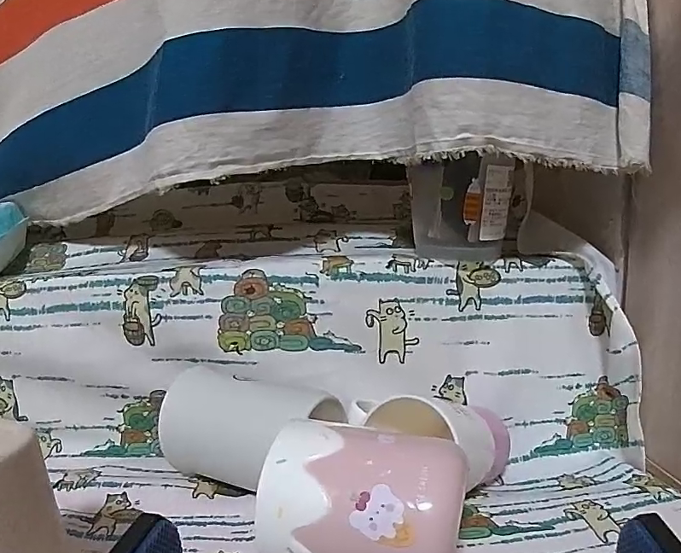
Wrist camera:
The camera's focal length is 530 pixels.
(1) Camera-to-point at (42,240) range in centimetres?
Solution: 49.3 centimeters
(2) What depth would a depth sensor at the camera report for the point at (99,302) in centimetres?
Solution: 38.7 centimeters
(3) In terms of distance to the camera, which is greater: the point at (14,548) or the point at (28,209)?
Solution: The point at (28,209)
(4) From the camera, how far is the point at (144,260) in centimetres?
Solution: 45.6 centimeters
(5) Roughly how far is the point at (404,11) from the point at (99,302) in the actual scene in centimetres?
Solution: 32.3 centimeters
(6) How far is the point at (14,548) to the point at (555,335) in centimetres?
Solution: 41.9 centimeters
(7) In the actual world, the point at (144,260) is how far from the point at (28,209) in centimetres?
Solution: 15.2 centimeters
